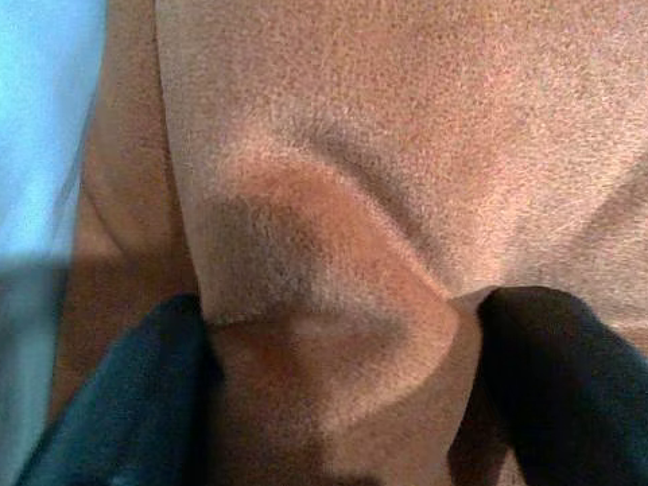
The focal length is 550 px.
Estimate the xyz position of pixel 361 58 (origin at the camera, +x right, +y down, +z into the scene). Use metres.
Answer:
(0.005, -0.023, 0.069)

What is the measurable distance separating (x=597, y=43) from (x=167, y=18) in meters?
0.061

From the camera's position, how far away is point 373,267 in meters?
0.073

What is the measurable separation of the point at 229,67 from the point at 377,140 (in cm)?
2.1

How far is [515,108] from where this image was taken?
78 mm

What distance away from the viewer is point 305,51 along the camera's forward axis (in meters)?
0.068

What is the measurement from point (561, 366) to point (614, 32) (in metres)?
0.048

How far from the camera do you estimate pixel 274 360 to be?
74mm

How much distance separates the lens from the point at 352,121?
2.74 inches

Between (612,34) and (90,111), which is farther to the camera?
(90,111)

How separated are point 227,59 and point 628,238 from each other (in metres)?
0.070

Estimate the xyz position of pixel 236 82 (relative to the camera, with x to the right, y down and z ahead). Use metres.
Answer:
(-0.011, -0.020, 0.070)

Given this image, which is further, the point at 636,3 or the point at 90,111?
the point at 90,111

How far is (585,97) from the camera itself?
8.0cm

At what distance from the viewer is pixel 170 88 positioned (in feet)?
0.261

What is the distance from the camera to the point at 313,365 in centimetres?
7.3

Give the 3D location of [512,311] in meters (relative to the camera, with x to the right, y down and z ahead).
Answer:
(0.029, 0.011, 0.083)

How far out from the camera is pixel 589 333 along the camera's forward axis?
0.074m

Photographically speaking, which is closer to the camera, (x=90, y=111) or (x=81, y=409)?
(x=81, y=409)

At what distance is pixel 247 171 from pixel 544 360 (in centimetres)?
4.8

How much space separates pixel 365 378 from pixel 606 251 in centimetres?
4.9
